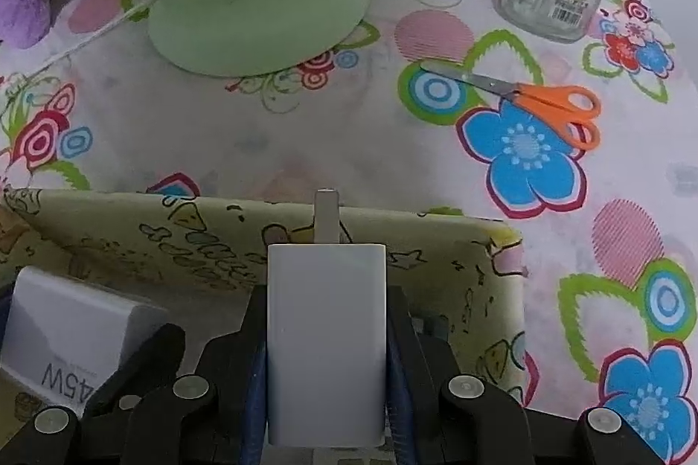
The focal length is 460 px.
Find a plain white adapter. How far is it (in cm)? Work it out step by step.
Pixel: (327, 291)
Edges: (268, 319), (385, 319)
Span in pixels = 385 - 268 = 117 px
True span ≈ 2.5 cm
Depth = focal length * true span / span in pixels = 460 * 2.5 / 117 = 9.8 cm
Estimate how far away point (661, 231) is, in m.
0.227
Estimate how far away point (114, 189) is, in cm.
26.5
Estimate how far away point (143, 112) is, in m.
0.293
